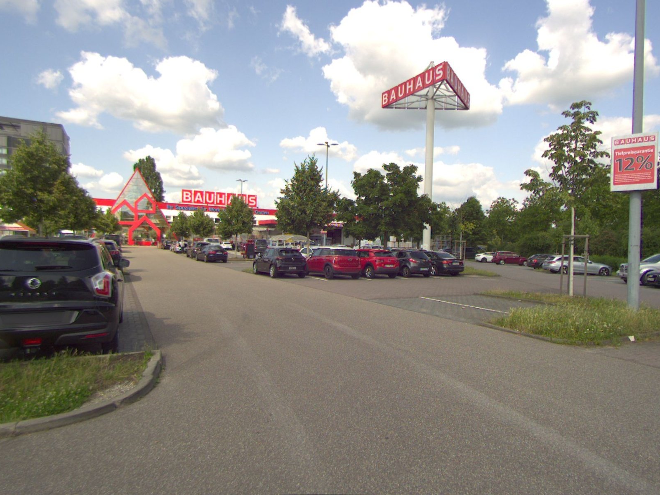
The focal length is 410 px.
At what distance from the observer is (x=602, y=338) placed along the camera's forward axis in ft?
22.9

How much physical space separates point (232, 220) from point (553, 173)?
30759mm

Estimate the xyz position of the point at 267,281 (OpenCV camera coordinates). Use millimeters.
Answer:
(-2411, 1271, 15660)

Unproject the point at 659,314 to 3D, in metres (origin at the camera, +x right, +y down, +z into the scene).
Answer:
(7.04, 1.37, 8.74)

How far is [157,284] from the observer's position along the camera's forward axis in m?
13.9

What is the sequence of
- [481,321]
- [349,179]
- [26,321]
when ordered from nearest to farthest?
[26,321] → [481,321] → [349,179]

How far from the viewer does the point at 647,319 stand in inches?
331

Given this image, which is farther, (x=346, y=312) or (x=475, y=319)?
(x=346, y=312)

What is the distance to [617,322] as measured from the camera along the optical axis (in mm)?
7786

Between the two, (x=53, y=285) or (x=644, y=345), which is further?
(x=644, y=345)

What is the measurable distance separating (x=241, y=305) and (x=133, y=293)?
14.0 ft

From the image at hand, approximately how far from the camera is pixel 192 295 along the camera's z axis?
11017mm

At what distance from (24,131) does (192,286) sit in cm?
1186

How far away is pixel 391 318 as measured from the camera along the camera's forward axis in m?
8.33

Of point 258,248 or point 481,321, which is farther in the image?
point 258,248

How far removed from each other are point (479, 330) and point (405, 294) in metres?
5.38

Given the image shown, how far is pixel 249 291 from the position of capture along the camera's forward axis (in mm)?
12198

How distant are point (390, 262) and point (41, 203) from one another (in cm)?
1617

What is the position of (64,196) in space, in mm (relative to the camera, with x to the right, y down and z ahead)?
(-11894, -2204, 18070)

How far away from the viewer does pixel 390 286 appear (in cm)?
1556

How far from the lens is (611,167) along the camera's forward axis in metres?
9.33

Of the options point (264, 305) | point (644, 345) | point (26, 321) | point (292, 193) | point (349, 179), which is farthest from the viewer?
point (349, 179)

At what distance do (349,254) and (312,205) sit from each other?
17.6 ft
